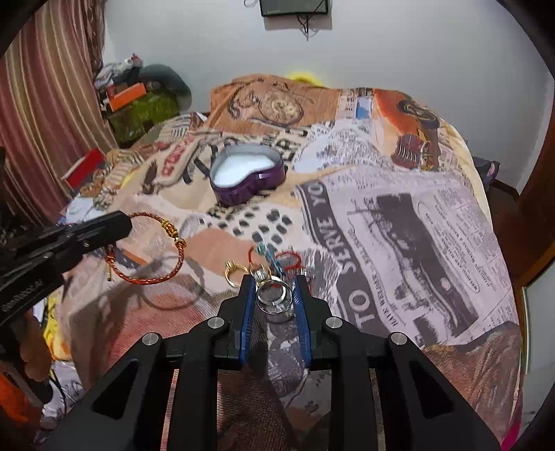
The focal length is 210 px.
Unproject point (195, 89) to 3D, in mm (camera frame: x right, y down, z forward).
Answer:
(-594, -1101, 1354)

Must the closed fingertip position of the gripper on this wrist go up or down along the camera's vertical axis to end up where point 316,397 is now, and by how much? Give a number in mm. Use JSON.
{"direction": "down", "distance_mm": 45}

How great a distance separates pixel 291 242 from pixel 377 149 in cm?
27.8

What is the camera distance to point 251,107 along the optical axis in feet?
1.73

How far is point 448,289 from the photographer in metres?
0.14

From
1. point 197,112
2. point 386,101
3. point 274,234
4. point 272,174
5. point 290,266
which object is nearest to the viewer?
point 290,266

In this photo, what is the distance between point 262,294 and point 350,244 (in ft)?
0.28

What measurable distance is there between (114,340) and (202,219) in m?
0.18

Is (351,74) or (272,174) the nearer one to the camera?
(272,174)

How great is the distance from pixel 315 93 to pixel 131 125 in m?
1.38

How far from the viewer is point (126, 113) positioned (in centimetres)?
112.7

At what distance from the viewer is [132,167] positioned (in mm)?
730

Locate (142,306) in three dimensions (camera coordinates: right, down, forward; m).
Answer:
(-0.096, 0.058, 0.133)

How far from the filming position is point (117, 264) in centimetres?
21.1

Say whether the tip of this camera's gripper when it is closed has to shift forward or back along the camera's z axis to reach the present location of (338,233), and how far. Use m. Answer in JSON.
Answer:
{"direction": "forward", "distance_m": 0.054}

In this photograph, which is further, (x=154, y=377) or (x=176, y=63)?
(x=176, y=63)

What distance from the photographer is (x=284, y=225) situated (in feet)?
0.63

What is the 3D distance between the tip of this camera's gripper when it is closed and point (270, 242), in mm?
59

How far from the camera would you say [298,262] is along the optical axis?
0.539 feet

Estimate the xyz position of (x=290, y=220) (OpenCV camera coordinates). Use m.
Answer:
(0.018, -0.008, 0.194)

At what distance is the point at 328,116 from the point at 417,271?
0.55 metres

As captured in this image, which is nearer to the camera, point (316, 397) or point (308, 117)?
point (316, 397)

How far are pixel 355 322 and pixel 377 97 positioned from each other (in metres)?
0.74

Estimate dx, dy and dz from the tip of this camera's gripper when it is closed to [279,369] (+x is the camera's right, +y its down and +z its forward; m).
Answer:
(0.003, 0.038, -0.033)

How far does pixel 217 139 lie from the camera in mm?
399

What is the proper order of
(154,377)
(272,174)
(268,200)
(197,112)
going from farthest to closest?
(197,112), (272,174), (268,200), (154,377)

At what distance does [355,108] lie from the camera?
58.0 cm
